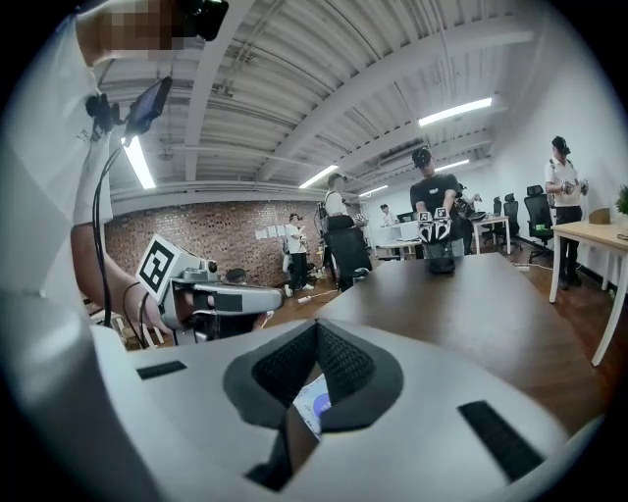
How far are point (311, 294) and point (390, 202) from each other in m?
4.611

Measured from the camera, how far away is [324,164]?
146.47 inches

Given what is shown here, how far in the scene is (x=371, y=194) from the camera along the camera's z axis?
5544 millimetres

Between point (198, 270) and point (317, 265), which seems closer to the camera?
point (198, 270)

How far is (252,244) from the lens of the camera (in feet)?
11.503

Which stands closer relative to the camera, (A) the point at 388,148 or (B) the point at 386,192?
(A) the point at 388,148

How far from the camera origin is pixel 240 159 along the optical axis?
8.687 ft

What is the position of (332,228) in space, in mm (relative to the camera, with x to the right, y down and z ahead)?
(169, -189, 1561)

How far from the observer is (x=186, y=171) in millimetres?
1882

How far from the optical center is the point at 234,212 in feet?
10.689

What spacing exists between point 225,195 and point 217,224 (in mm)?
713

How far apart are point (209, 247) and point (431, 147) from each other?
248.43 inches

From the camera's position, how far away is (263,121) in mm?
1831

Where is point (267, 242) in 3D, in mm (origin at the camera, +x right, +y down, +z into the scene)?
(-1290, -104, 3787)

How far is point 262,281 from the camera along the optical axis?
3.573 metres

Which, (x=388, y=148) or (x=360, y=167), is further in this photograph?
(x=360, y=167)

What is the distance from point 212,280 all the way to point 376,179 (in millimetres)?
5810
